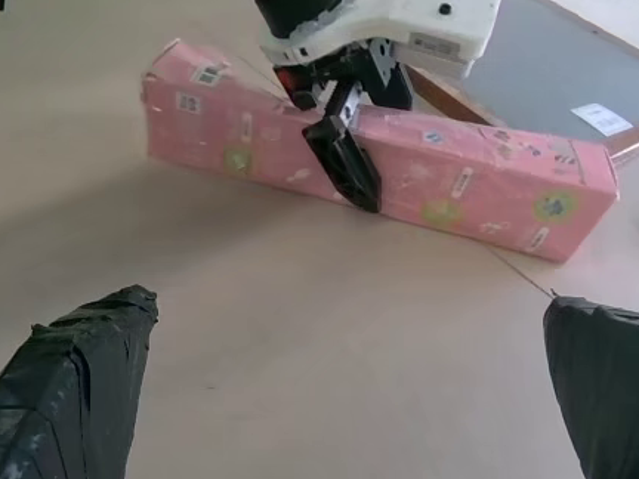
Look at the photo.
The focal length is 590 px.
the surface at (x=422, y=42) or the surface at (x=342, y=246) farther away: The surface at (x=342, y=246).
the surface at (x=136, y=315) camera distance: 93 millimetres.
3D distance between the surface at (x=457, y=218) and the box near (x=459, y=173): 30 millimetres.
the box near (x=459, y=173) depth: 286 millimetres.
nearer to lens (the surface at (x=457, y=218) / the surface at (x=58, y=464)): The surface at (x=58, y=464).
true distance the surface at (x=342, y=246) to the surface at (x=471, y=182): 70 millimetres.
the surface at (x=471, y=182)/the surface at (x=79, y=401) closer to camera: The surface at (x=79, y=401).
